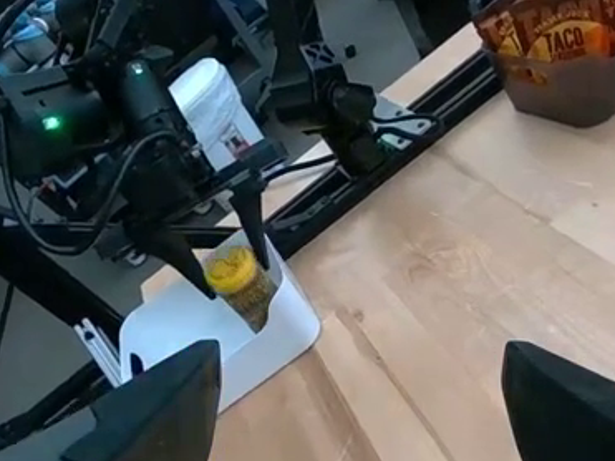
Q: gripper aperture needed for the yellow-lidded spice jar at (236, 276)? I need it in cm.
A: approx. 4.2 cm
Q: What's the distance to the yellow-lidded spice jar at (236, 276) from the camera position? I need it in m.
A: approx. 0.467 m
